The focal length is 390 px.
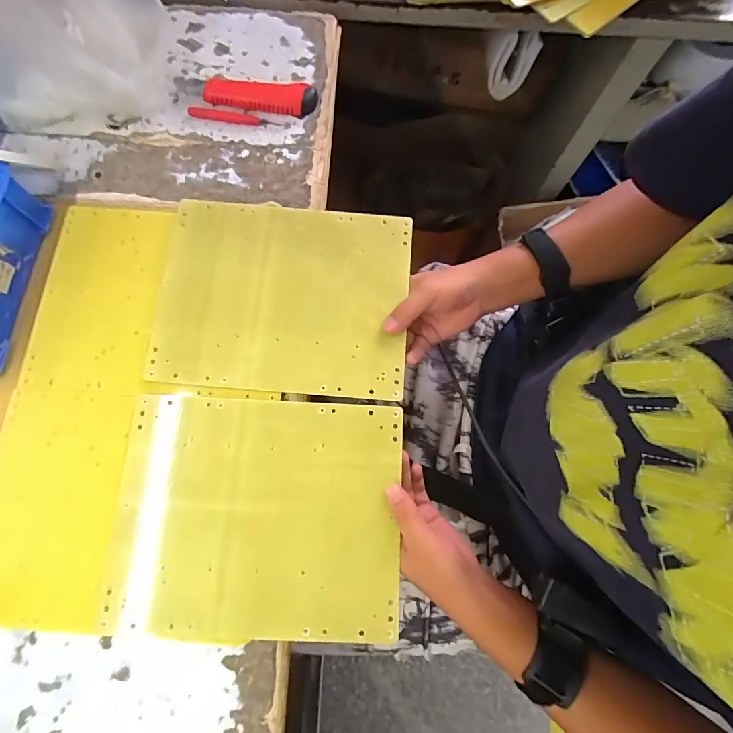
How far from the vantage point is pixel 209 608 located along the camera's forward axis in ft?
1.053

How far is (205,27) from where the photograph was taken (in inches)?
18.62

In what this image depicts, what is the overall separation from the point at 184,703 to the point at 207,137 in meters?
0.543

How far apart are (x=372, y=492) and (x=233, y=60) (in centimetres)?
51.6

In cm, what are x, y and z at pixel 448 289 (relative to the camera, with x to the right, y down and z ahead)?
(7.7, -7.3, 37.1)

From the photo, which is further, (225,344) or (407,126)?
(407,126)

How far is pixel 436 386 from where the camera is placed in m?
0.489

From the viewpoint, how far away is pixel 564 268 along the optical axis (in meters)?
0.385

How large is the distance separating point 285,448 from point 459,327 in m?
0.214

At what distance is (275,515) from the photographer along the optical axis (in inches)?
13.52

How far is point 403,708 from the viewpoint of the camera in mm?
935

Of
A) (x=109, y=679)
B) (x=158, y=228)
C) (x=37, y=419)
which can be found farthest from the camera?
(x=158, y=228)

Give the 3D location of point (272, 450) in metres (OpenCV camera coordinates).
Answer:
(-0.085, 0.076, 0.354)

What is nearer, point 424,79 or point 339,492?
point 339,492

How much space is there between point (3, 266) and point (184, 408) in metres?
0.215

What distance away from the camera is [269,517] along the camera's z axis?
343 millimetres

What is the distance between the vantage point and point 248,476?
0.348 metres

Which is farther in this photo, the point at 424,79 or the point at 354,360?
the point at 424,79

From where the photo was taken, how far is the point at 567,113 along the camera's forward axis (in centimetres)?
87.4

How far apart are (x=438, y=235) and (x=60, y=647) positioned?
969 mm

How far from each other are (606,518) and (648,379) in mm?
98

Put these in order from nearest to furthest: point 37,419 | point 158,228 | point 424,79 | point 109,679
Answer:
point 109,679
point 37,419
point 158,228
point 424,79

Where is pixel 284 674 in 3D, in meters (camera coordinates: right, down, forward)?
(-0.067, 0.253, 0.321)
